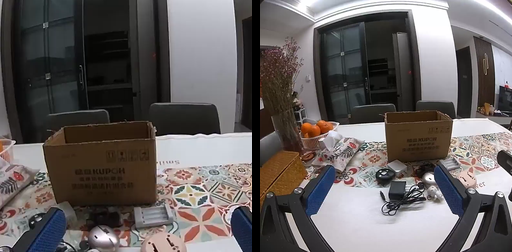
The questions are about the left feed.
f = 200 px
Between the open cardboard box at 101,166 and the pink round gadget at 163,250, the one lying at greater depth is the open cardboard box.
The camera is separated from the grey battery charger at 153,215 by 39.1cm.
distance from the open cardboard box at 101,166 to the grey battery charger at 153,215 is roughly 14.5cm
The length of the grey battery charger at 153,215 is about 7.8cm.
